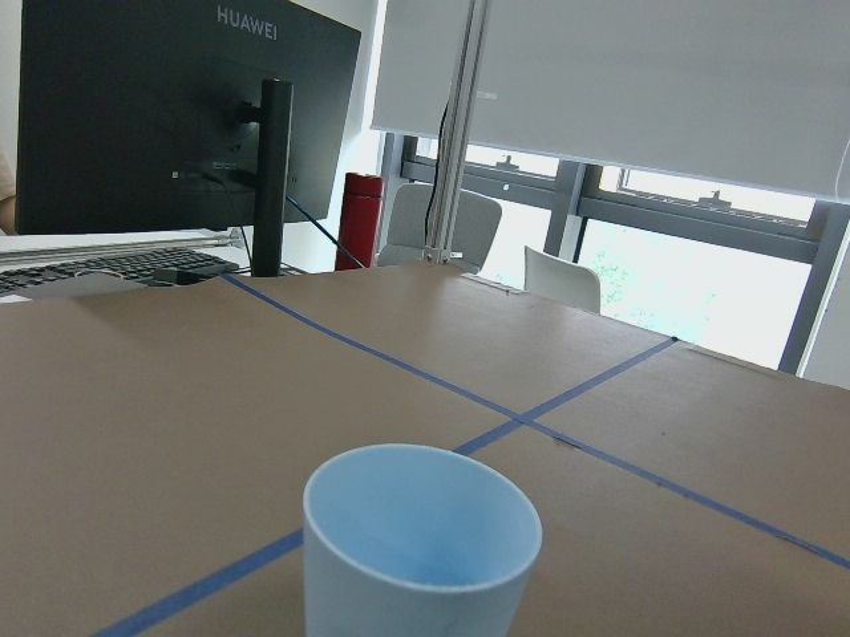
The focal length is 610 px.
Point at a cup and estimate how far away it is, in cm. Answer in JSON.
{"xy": [441, 536], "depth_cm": 25.2}
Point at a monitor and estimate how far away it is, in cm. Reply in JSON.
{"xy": [142, 122], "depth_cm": 69.3}
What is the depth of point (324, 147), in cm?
98.0
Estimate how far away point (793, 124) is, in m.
1.727
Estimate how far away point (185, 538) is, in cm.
28.9
